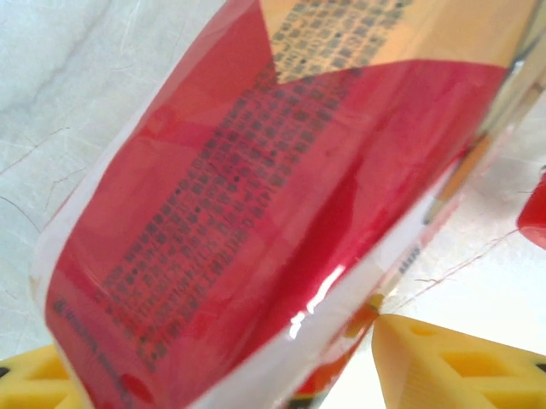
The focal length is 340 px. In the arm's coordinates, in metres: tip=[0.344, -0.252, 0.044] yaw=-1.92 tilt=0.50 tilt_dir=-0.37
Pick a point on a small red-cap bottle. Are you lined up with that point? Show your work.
Small red-cap bottle: at (531, 221)
Spot straight below the gripper: (271, 332)
Gap right in the picture ≈ 0.070 m
Gap up in the picture ≈ 0.030 m
Picture right, in the arm's axes = (cos(yaw), sin(yaw)) = (cos(-1.92), sin(-1.92)) = (-0.342, -0.940)
Picture up, in the arm's axes = (-sin(yaw), cos(yaw)) = (0.940, -0.342)
Move = gap right · picture right + gap up · picture up = 0.070 · (-0.342, -0.940) + 0.030 · (0.940, -0.342) = (0.004, -0.076) m
New position = tip + move = (0.344, -0.252) + (0.004, -0.076) = (0.348, -0.328) m
Length of the move = √(0.004² + (-0.076)²) = 0.076 m
Lined up (within 0.02 m)? 0.076 ≥ 0.02, so no
